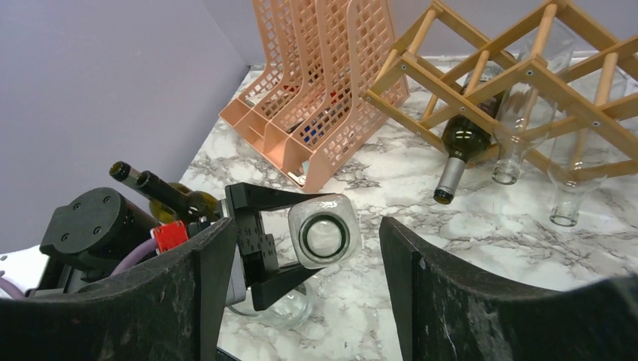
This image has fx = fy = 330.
**Whether the bottle seen at x=466, y=139 is to the gripper's right. Yes or no?**
Yes.

**How far to go forward till I'm level with the bottle seen at x=466, y=139?**
Roughly 11.4 in.

